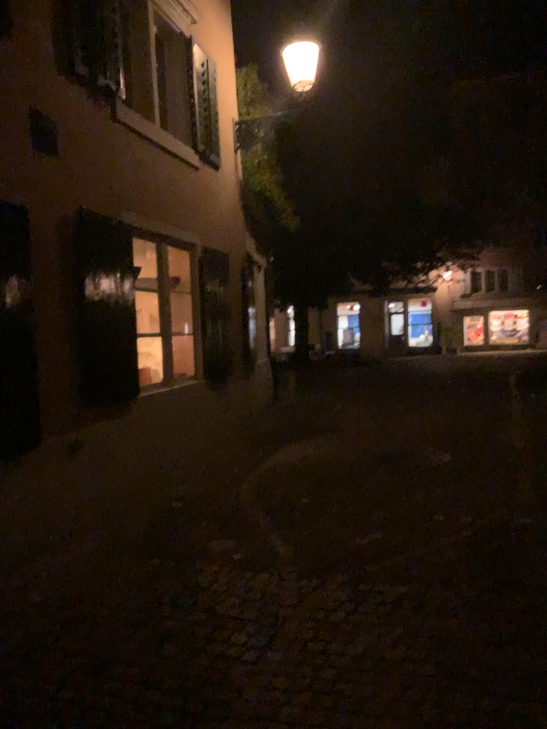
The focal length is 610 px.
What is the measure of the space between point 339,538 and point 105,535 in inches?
61.6

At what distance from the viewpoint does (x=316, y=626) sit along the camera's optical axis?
2.90 m

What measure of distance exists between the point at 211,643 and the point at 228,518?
5.45ft

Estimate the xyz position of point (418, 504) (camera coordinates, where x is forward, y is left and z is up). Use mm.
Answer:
(4578, -1098, -1106)

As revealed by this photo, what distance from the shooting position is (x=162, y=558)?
3738 millimetres

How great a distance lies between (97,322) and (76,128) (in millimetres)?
1453

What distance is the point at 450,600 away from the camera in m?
3.03

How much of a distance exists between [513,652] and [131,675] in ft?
5.26

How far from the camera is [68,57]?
4.51 metres

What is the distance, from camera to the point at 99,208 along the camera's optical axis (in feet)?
15.9

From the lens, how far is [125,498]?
15.5ft

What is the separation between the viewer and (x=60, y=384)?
4203 millimetres

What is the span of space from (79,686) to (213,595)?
87cm

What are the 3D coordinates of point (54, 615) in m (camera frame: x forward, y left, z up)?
(3.09, 1.10, -1.31)

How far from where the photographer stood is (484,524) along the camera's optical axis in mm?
4082

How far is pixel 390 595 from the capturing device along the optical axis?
3139mm

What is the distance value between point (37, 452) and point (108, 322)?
4.13 ft

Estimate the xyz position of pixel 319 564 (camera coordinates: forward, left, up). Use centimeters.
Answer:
(360, -28, -122)
